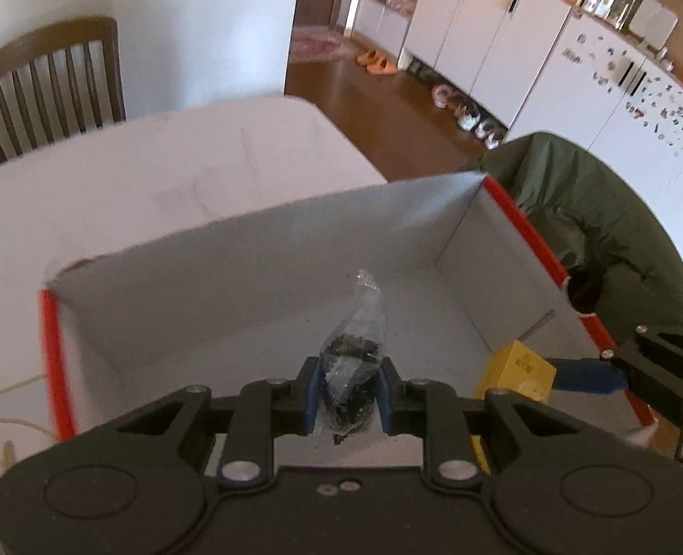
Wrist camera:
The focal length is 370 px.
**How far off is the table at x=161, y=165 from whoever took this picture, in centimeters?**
roughly 34.1 cm

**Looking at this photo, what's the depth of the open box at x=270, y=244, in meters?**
roughly 0.201 m

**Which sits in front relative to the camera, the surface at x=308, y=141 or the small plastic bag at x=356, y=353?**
the small plastic bag at x=356, y=353

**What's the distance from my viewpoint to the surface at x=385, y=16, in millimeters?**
roughly 2087 mm

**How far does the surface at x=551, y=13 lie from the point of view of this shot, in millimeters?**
roughly 1165 mm

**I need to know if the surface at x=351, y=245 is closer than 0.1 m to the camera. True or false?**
false

